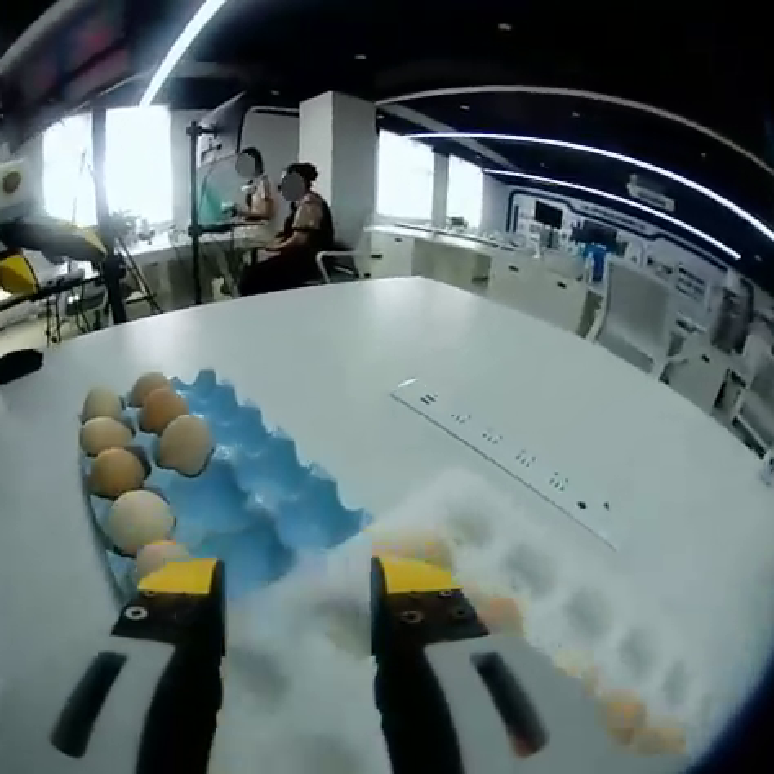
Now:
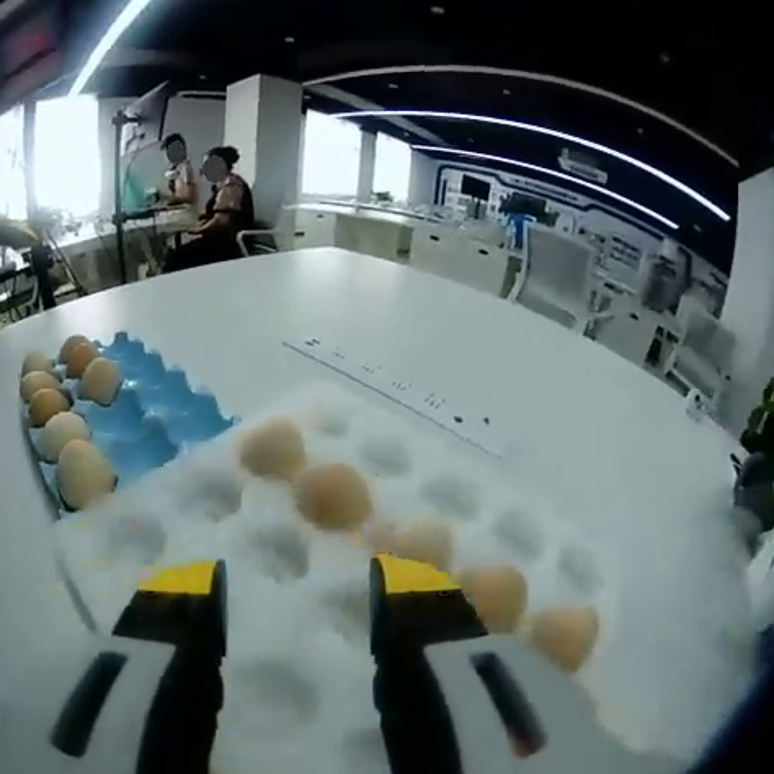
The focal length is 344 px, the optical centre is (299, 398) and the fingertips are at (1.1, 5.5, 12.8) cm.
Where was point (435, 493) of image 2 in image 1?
[570, 609]
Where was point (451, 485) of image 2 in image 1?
[580, 596]
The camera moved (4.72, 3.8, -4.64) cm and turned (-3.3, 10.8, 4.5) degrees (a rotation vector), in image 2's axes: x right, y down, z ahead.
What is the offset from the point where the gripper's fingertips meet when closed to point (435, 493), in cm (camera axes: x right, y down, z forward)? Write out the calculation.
In image 1: (570, 609)
Lens distortion: too large to triangulate
Depth ≈ 19.2 cm
Right of the camera ≈ 8.3 cm
Down from the camera ≈ 5.8 cm
Offset = (right, down, depth) - fingertips = (8.3, 5.8, 19.2) - (1.1, 5.5, 12.8) = (7.2, 0.3, 6.4) cm
Would closing now pinch that exact spot? no
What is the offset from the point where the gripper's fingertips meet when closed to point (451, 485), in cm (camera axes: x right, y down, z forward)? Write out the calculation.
In image 1: (580, 596)
Lens distortion: too large to triangulate
Depth ≈ 19.7 cm
Right of the camera ≈ 9.6 cm
Down from the camera ≈ 5.5 cm
Offset = (right, down, depth) - fingertips = (9.6, 5.5, 19.7) - (1.1, 5.5, 12.8) = (8.5, 0.0, 6.9) cm
Would closing now pinch that exact spot? no
